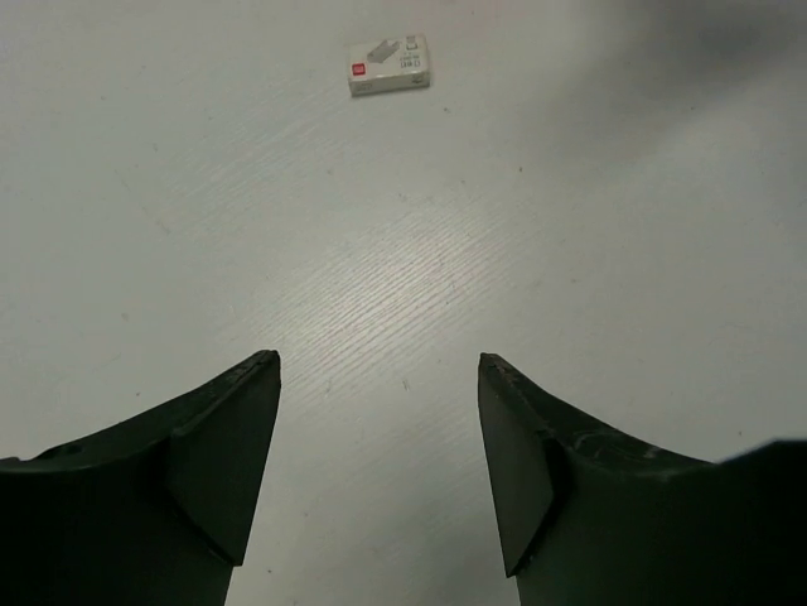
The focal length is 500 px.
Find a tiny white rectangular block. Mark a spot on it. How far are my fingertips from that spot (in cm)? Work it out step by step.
Where the fingertips would meet: at (376, 363), depth ≈ 14.9 cm
Tiny white rectangular block: at (394, 63), depth ≈ 33.1 cm
Forward = object depth − fingertip depth = 33.1 − 14.9 = 18.2 cm
Right of the fingertips ≈ 0.5 cm
Down from the fingertips ≈ -18.1 cm
Total distance = √(forward² + right² + down²) = √(18.2² + 0.5² + (-18.1)²) = 25.7 cm
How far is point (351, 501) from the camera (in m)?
0.297
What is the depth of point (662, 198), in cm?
32.0
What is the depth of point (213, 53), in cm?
35.9
